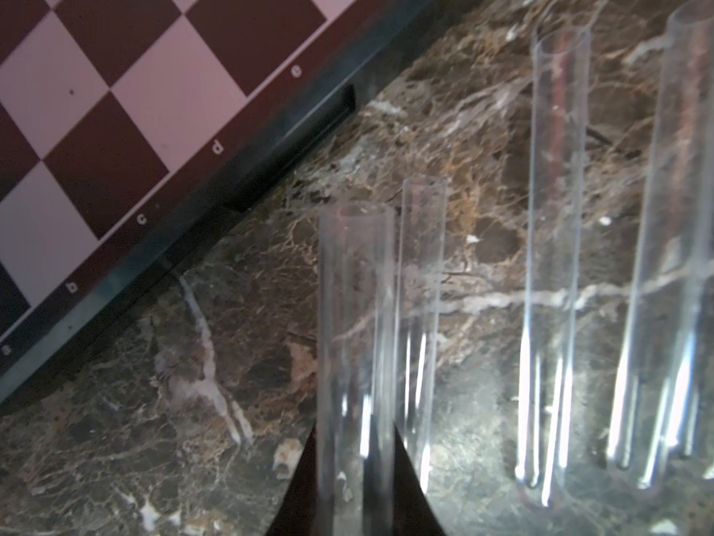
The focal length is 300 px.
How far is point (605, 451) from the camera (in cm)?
10.8
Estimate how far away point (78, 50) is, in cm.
9.5
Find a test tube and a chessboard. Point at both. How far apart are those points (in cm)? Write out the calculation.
Test tube: pixel (561, 51), depth ≈ 10.8 cm
Chessboard: pixel (93, 105), depth ≈ 9.5 cm
Offset in the image plane ≈ 15.9 cm
Depth offset = 10.8 − 9.5 = 1.3 cm
Total distance = √(offset in the image plane² + depth offset²) = √(15.9² + 1.3²) = 16.0 cm
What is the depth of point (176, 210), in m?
0.093
